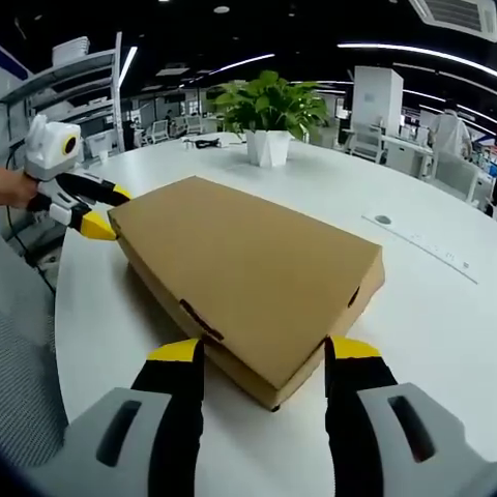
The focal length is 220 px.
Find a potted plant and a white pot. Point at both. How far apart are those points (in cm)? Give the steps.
Potted plant: pixel (267, 108), depth ≈ 55.4 cm
White pot: pixel (267, 145), depth ≈ 65.8 cm
Difference across the image ≈ 8.0 cm
Depth difference = 65.8 - 55.4 = 10.4 cm
Straight-line distance = √(difference across the image² + depth difference²) = √(8.0² + 10.4²) = 13.1 cm
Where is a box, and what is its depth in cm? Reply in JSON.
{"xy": [254, 276], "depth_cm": 14.4}
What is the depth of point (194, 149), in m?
1.029
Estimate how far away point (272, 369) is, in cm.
9.3
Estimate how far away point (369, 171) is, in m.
0.753
